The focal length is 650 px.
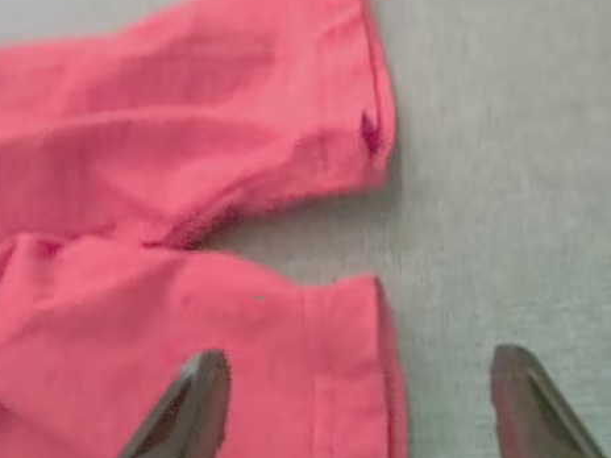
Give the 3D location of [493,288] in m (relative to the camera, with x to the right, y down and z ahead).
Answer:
(0.052, 0.017, 0.177)

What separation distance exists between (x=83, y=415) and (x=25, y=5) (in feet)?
0.970

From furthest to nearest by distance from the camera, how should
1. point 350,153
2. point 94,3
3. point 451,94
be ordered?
point 94,3
point 451,94
point 350,153

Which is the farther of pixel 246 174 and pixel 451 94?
pixel 451 94

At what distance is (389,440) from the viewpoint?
15.4cm

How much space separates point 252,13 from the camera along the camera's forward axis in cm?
26.9

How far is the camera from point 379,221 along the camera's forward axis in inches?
8.01

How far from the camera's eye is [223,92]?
0.821ft

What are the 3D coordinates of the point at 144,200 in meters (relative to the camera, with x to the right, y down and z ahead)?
(-0.050, -0.008, 0.211)

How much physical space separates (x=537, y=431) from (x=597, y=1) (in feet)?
0.678

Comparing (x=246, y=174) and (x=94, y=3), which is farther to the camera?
(x=94, y=3)

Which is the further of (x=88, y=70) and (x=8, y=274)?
(x=88, y=70)

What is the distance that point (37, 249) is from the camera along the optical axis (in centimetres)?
19.5

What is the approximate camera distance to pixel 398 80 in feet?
0.798

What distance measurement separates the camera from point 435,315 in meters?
0.177

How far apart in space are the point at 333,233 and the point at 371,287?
0.124ft

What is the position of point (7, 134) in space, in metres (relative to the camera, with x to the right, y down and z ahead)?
(-0.092, -0.028, 0.212)

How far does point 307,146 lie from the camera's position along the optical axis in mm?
204

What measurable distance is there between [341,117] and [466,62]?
2.45 inches

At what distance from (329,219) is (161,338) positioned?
0.228 feet

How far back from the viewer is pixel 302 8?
27.0 centimetres

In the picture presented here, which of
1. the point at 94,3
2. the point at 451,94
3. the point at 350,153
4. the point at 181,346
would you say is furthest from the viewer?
the point at 94,3

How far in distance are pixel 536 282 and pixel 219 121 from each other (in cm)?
11.3
